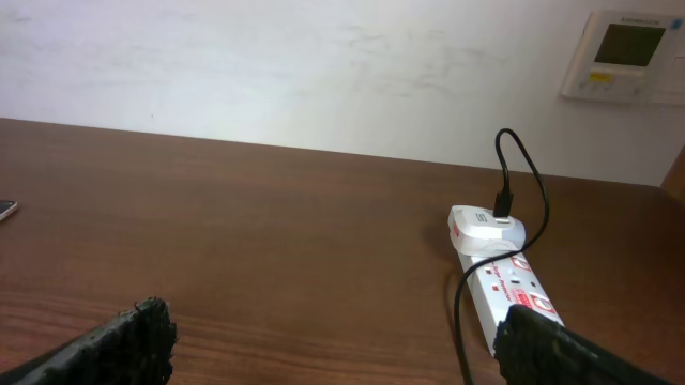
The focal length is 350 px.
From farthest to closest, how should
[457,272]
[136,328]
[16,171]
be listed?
[16,171], [457,272], [136,328]

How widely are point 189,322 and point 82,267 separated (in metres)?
0.134

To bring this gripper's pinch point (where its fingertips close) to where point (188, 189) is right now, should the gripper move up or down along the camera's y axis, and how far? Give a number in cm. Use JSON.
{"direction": "up", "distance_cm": 3.7}

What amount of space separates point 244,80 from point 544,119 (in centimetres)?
50.7

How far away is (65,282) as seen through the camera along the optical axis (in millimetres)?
314

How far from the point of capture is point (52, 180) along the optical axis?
46.7 centimetres

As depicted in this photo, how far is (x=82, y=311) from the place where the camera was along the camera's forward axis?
28.8 centimetres

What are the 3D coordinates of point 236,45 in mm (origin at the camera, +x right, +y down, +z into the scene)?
(-165, -233, 552)

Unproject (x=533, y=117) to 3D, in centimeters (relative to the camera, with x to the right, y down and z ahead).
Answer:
(32.6, -12.5, 57.9)

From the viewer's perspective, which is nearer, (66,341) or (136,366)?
(136,366)

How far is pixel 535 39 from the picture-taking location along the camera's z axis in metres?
0.522

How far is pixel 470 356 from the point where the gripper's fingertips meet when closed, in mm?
239

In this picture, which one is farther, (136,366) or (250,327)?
(250,327)

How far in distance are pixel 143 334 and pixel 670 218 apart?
2.315 feet

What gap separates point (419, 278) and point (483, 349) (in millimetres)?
90

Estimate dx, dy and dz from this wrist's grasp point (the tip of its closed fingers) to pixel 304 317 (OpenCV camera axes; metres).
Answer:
(-0.030, 0.075, 0.209)

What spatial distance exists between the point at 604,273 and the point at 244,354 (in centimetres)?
40.0

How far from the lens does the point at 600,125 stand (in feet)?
1.901

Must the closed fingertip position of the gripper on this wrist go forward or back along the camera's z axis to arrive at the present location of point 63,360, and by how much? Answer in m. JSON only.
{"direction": "back", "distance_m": 0.034}

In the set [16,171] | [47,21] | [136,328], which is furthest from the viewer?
[47,21]

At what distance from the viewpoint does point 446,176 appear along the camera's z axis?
0.580 meters

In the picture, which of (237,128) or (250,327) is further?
(237,128)

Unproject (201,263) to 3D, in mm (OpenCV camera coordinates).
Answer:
(-139, 73, 351)

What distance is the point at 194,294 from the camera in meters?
0.315

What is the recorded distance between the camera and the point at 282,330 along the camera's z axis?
29.0 centimetres

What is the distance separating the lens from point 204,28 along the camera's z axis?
1.777ft

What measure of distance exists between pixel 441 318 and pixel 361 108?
380mm
